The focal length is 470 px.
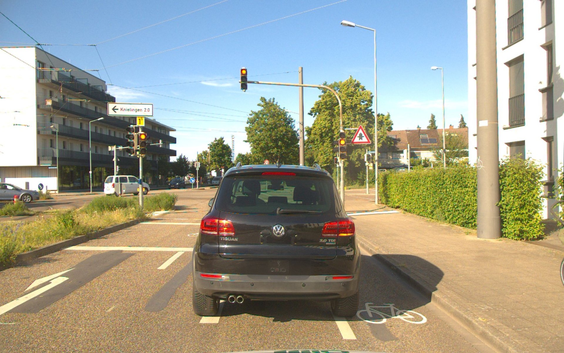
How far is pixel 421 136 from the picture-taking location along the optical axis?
7495 centimetres

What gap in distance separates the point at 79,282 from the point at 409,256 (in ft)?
18.3

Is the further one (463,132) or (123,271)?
(463,132)

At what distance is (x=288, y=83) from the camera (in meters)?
19.5

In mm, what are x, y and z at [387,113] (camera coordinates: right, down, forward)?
(10904, -6117, 51210)

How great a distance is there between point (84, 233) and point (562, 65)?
1420 centimetres

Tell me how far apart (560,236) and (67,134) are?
6171 cm

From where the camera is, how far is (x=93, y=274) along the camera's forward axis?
24.2 feet

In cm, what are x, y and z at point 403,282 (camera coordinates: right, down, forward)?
(181, 160, 733)

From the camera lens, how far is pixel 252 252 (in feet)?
15.1

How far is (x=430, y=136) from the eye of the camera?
244 ft

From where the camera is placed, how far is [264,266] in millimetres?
4823

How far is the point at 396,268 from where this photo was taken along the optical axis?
7995 millimetres

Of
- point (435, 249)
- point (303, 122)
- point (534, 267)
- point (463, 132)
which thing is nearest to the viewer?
point (534, 267)

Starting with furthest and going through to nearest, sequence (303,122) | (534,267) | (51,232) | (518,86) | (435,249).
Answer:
(303,122) → (518,86) → (51,232) → (435,249) → (534,267)

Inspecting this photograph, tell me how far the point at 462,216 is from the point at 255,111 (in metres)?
56.3

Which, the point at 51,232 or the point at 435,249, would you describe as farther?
the point at 51,232

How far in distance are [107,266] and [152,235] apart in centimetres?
432

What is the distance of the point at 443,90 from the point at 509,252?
24709 millimetres

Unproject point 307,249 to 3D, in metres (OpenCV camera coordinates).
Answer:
(0.21, 0.71, 4.66)

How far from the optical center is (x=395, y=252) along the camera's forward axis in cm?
918

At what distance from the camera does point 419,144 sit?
72376 millimetres

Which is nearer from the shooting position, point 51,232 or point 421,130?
point 51,232
